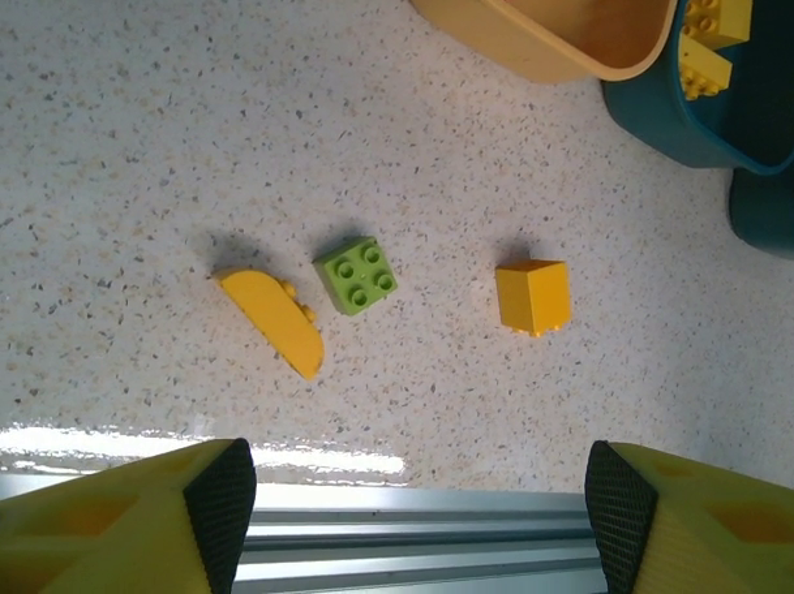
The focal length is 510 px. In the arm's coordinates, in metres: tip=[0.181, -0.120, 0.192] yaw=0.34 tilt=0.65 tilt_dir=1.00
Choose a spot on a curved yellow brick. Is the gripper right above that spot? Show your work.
Curved yellow brick: at (264, 297)
Where the gripper would land: (231, 320)
Offset right in the image ≈ 0.009 m
Offset up in the image ≈ 0.015 m
Image right, in the arm's axes = (cos(yaw), sin(yaw)) = (cos(0.34), sin(0.34)) = (0.943, 0.333)
Image up, in the arm's axes = (-sin(yaw), cos(yaw)) = (-0.333, 0.943)
Move = offset right · image right + offset up · image up = 0.009 · (0.943, 0.333) + 0.015 · (-0.333, 0.943) = (0.003, 0.017) m
Goal = tip + move = (0.181, -0.120) + (0.003, 0.017) = (0.184, -0.103) m
Length of the move = √(0.003² + 0.017²) = 0.017 m
Lined up (within 0.02 m)? 0.017 < 0.02, so yes
